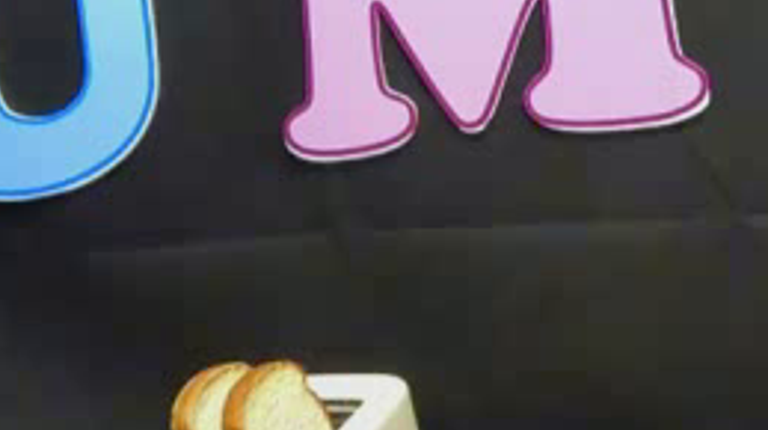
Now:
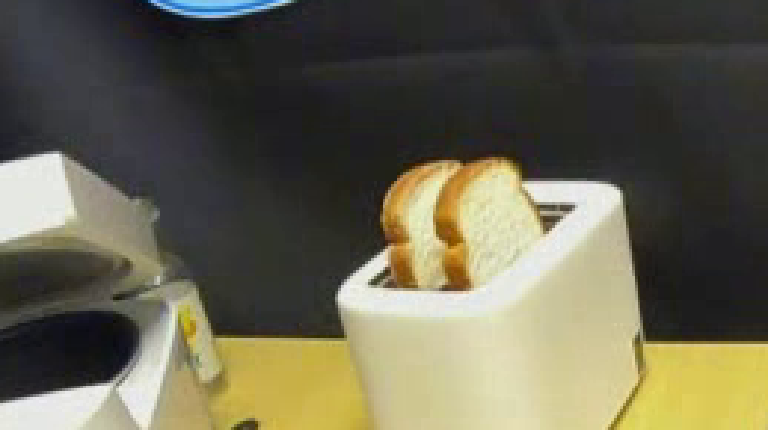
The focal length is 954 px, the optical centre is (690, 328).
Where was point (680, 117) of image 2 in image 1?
[465, 298]
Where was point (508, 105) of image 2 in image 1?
[295, 291]
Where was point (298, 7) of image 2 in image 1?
[87, 192]
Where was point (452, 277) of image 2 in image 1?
out of view
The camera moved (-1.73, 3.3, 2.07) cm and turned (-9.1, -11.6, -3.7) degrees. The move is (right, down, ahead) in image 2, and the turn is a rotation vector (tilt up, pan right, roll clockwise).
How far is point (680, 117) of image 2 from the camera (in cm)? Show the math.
In image 1: (465, 298)
Lens distortion: too large to triangulate
Depth ≈ 76.2 cm
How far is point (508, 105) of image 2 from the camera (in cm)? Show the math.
In image 1: (295, 291)
Lens distortion: too large to triangulate
Depth ≈ 77.0 cm
